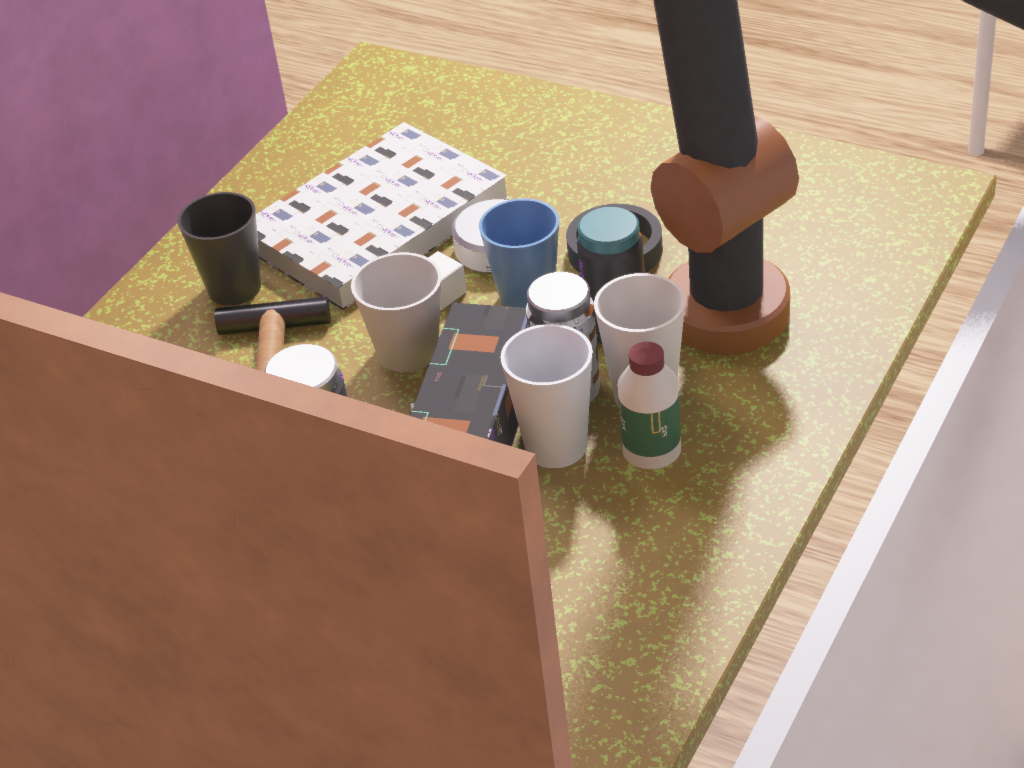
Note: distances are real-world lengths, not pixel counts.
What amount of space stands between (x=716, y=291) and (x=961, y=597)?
0.358 meters

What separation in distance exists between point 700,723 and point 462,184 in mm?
711

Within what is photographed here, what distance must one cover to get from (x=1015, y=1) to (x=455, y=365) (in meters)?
0.568

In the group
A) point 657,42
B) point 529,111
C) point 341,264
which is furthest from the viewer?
point 657,42

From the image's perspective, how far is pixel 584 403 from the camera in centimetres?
161.7

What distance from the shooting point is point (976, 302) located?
141.3 centimetres

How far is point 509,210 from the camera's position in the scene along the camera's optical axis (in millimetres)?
1807

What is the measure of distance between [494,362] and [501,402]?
0.174ft

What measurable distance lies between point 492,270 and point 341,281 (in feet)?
0.508

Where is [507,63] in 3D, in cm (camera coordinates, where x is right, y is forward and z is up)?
(-0.9, 370.5, 63.7)

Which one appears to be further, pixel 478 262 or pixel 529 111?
pixel 529 111

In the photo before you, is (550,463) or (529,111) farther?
(529,111)

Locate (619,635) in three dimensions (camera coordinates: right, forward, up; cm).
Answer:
(8.7, 150.9, -20.3)

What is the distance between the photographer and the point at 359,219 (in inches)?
75.19

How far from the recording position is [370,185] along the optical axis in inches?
76.86

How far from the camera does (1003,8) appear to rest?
145.8 centimetres

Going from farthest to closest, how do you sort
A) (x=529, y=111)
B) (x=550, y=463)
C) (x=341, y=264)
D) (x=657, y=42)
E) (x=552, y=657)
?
(x=657, y=42)
(x=529, y=111)
(x=341, y=264)
(x=550, y=463)
(x=552, y=657)

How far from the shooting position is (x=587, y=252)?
1.704 m

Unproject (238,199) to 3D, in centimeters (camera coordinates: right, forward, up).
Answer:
(-27.2, 185.4, 18.3)

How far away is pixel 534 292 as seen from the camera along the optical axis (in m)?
1.651

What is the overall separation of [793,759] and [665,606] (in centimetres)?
36.5

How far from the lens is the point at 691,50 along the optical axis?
1.575 meters

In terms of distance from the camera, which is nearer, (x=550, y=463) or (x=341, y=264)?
(x=550, y=463)
